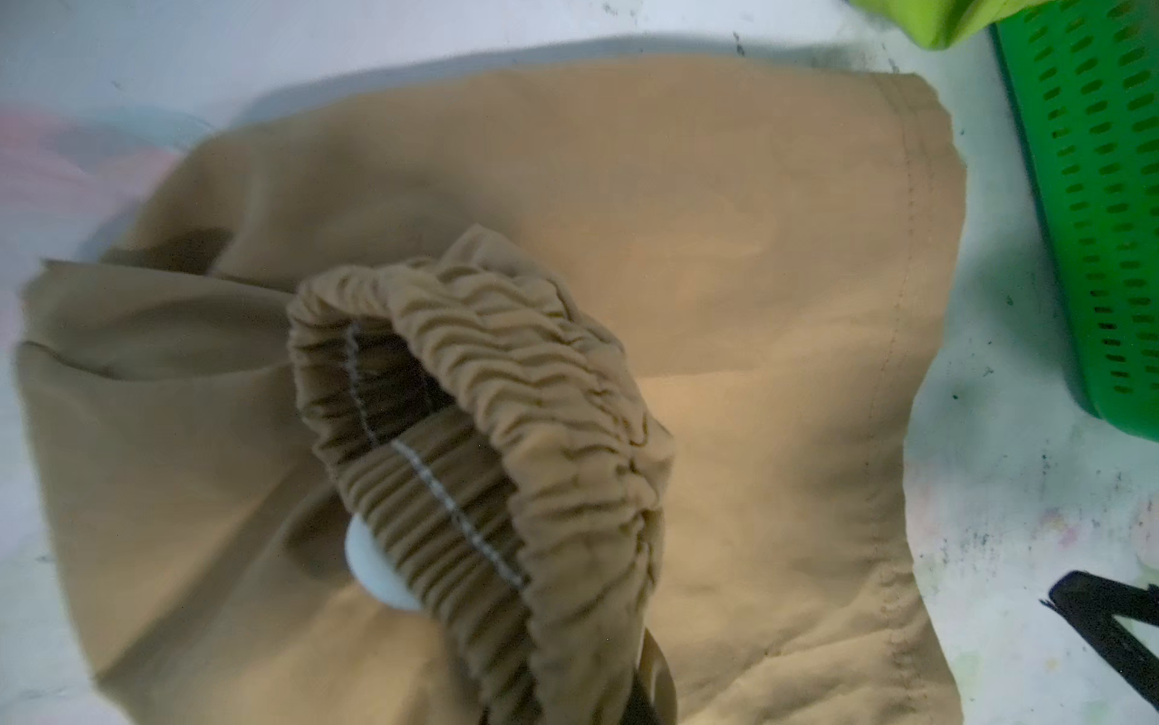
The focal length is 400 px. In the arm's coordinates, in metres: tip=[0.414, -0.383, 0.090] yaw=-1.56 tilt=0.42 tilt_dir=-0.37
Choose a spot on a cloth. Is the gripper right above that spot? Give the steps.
Cloth: pixel (738, 202)
Going straight down, the gripper lands at: (536, 527)
Offset right in the image ≈ 0.077 m
Offset up in the image ≈ 0.112 m
Image right, in the arm's axes = (cos(yaw), sin(yaw)) = (cos(-1.56), sin(-1.56)) = (0.011, -1.000)
Image up, in the arm's axes = (-sin(yaw), cos(yaw)) = (1.000, 0.011)
Move = offset right × image right + offset up × image up = 0.077 × (0.011, -1.000) + 0.112 × (1.000, 0.011) = (0.113, -0.076) m
New position = tip + move = (0.414, -0.383) + (0.113, -0.076) = (0.527, -0.459) m
Length of the move = √(0.113² + (-0.076)²) = 0.136 m
Lined up (within 0.02 m)? 0.136 ≥ 0.02, so no
